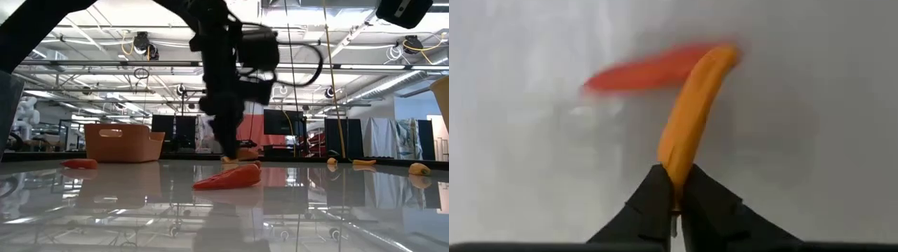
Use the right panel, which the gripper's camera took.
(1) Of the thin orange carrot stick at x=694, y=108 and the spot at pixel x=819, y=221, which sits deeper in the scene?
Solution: The spot at pixel x=819, y=221
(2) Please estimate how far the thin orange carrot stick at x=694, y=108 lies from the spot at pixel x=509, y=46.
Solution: 73 millimetres
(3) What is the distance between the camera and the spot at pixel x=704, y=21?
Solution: 110 millimetres
